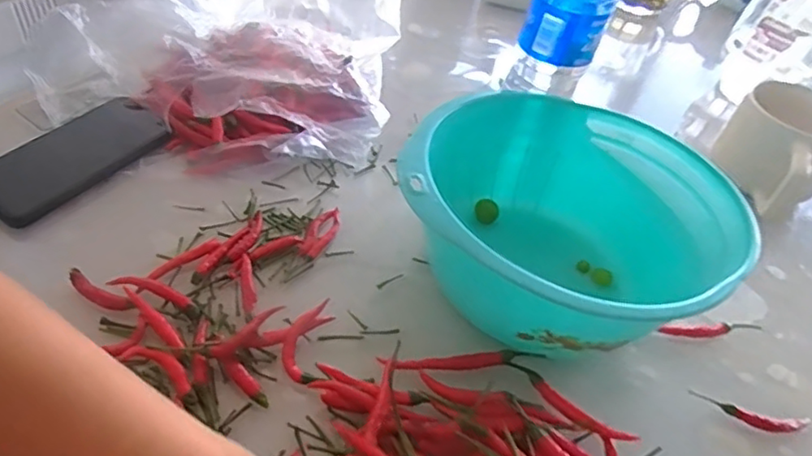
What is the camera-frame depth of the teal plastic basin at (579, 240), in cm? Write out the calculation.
Edge pixels: (414, 213), (755, 215)
Actual size across the view ≈ 24.7 cm
Size in pixels = √((755 - 414)² + (215 - 213)²) = 341 px
Focal length ≈ 600 px
Distance = focal length · actual size / size in pixels = 600 · 24.7 / 341 = 43.5 cm
